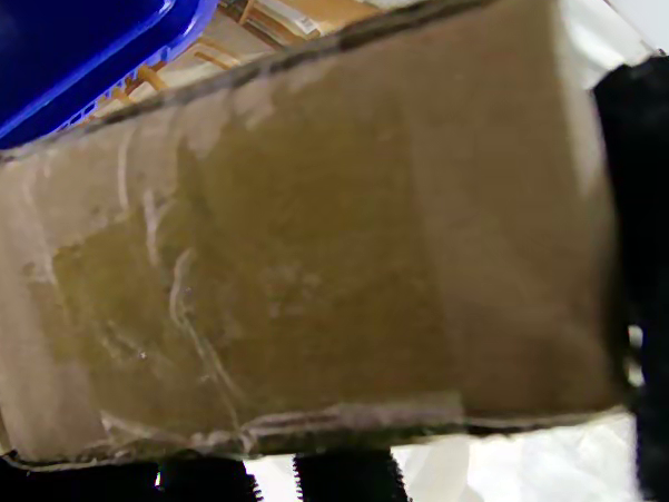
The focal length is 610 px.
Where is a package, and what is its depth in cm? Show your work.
Position in the image: (284, 265)
Opposite edges: (236, 69), (341, 443)
Span in the image = √((341 - 236)² + (443 - 69)²) = 388 px
Physical span ≈ 4.7 cm
Depth = focal length · physical span / span in the image = 610 · 4.7 / 388 = 7.4 cm
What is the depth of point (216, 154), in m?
0.074
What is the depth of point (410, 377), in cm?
7.1
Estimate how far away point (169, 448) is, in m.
0.083
